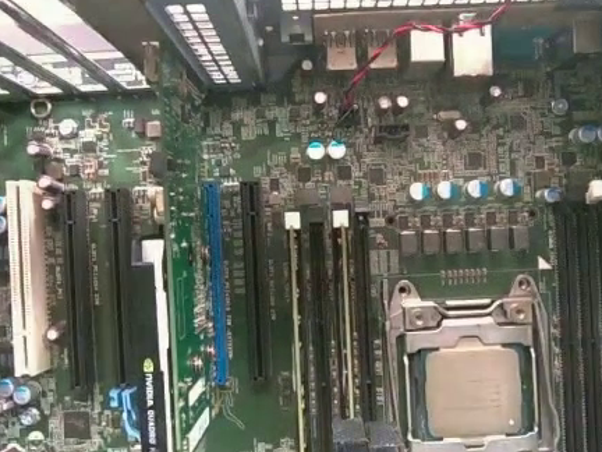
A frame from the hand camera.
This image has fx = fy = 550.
- Grasp planning: width of the square CPU socket located at x=473, y=380 (centimeters)?
- It measures about 4.4 centimeters.
- Estimate the distance between the camera and the square CPU socket located at x=473, y=380. Answer in centimeters.
- That's 24.9 centimeters.
- How far is the square CPU socket located at x=473, y=380 located from the motherboard located at x=215, y=278 (centimeters)?
- roughly 12.5 centimeters
